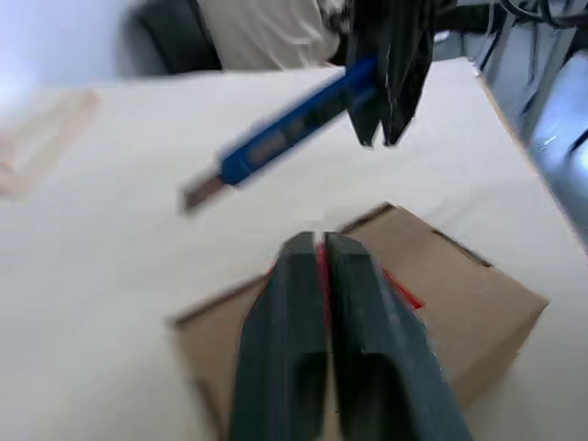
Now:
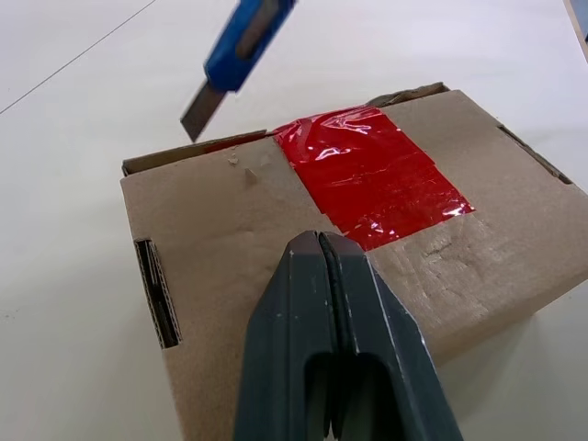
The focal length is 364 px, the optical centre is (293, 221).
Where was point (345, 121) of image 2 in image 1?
hidden
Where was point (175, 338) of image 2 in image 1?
on the gripper
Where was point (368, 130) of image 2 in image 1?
hidden
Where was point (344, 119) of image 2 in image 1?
hidden
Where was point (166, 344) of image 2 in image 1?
on the gripper
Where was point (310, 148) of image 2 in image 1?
hidden
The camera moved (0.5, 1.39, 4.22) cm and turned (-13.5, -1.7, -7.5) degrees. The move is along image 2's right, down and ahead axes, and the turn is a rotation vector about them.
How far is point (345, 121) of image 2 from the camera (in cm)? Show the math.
Same point in image 1: hidden, so can't triangulate
Estimated depth ≈ 14.4 cm
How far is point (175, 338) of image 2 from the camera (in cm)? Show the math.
Same point in image 1: it moves with the camera, so can't triangulate
Estimated depth ≈ 8.7 cm
